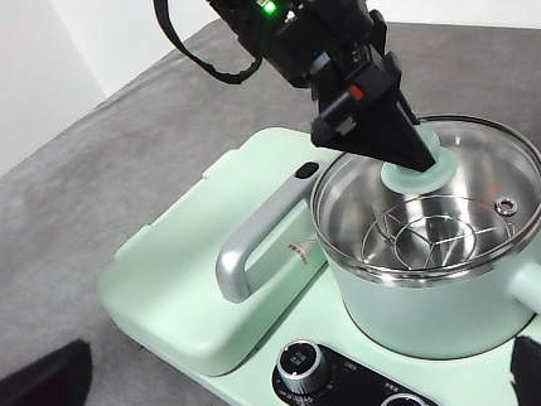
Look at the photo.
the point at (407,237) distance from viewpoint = 39.8 cm.
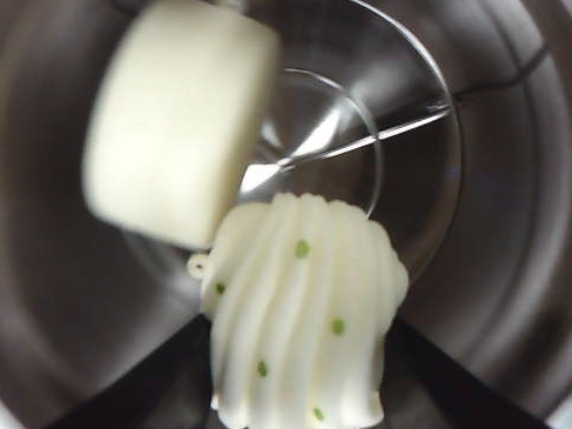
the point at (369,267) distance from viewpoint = 10.7 cm.
